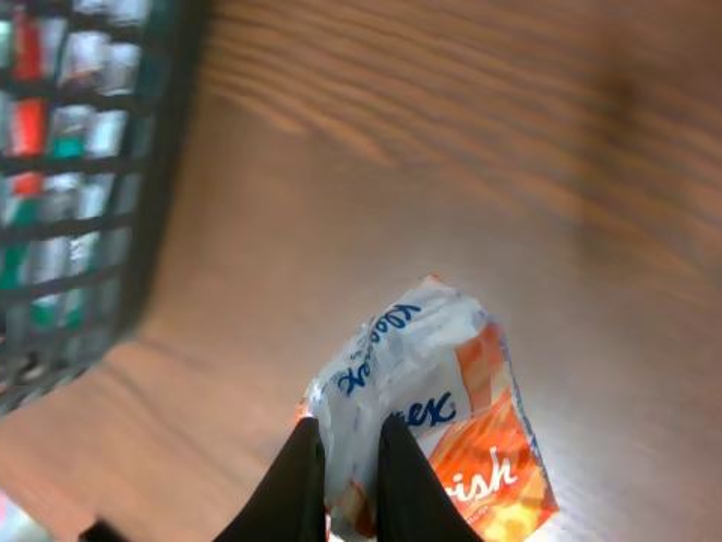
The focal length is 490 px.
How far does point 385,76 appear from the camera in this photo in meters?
0.277

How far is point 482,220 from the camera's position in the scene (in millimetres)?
267

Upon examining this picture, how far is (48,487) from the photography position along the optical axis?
463 mm

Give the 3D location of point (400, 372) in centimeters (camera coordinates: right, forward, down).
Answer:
(0.8, 9.6, 2.0)

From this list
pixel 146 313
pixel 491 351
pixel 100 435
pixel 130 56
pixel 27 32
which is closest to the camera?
pixel 491 351

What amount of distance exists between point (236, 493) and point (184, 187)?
23.1 centimetres

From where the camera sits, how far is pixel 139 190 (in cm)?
31.2

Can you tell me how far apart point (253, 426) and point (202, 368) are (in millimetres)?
59

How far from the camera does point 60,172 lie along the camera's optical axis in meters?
0.249

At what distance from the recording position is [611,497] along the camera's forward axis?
10.19 inches

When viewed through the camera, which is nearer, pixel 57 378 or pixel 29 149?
pixel 29 149

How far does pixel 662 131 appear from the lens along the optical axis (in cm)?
22.9

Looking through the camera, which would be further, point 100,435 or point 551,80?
point 100,435

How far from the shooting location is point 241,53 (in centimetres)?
31.4

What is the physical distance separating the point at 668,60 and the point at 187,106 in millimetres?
278

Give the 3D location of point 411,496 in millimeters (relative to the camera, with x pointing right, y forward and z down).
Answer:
(7, 64, 30)

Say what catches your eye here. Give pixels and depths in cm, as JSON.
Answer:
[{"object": "held packet", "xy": [439, 404], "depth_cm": 10.0}]

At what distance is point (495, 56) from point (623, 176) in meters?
0.088
